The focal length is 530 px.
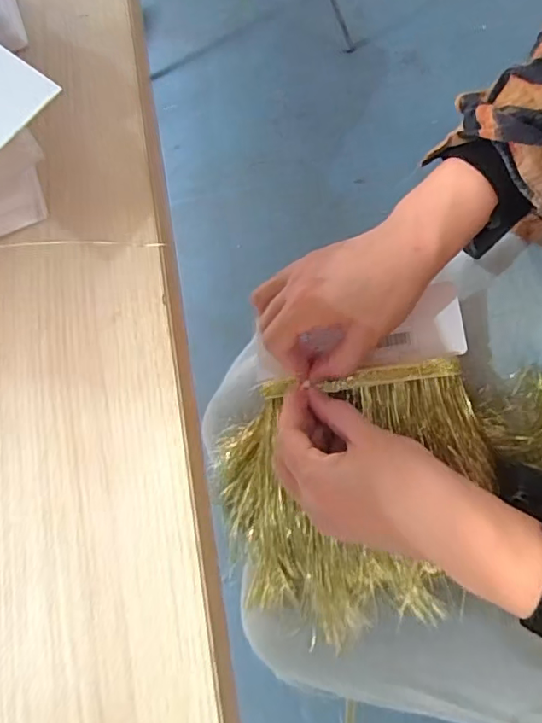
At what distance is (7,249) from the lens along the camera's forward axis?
0.301 metres

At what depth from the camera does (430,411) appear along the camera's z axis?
37.4 cm

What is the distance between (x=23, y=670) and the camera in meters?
0.266

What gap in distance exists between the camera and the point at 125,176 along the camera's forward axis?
11.82 inches

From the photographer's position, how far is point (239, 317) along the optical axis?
1.021 meters

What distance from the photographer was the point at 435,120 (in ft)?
3.516

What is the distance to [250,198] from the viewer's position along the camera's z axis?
3.597 ft

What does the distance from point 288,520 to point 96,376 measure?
18.9cm

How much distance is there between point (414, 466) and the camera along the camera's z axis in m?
0.322

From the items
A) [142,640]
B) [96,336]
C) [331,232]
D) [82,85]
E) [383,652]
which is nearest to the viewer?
[142,640]

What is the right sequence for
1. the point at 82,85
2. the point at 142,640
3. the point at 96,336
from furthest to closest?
the point at 82,85
the point at 96,336
the point at 142,640

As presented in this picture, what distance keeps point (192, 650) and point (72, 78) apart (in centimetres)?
31.5

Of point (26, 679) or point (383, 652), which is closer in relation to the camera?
point (26, 679)

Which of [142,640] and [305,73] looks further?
[305,73]

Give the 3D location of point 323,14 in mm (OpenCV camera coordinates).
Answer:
(120, -812, 1117)

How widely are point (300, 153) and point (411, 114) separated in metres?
0.267

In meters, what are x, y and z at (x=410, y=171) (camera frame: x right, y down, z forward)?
(0.290, -0.400, 1.038)

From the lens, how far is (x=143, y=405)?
278mm

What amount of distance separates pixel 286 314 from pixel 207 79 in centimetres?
104.8

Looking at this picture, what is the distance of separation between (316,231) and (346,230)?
0.205 ft

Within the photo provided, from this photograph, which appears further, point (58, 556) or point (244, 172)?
point (244, 172)

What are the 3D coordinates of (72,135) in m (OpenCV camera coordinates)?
(-0.117, -0.136, 0.309)

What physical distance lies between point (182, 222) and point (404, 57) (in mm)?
631
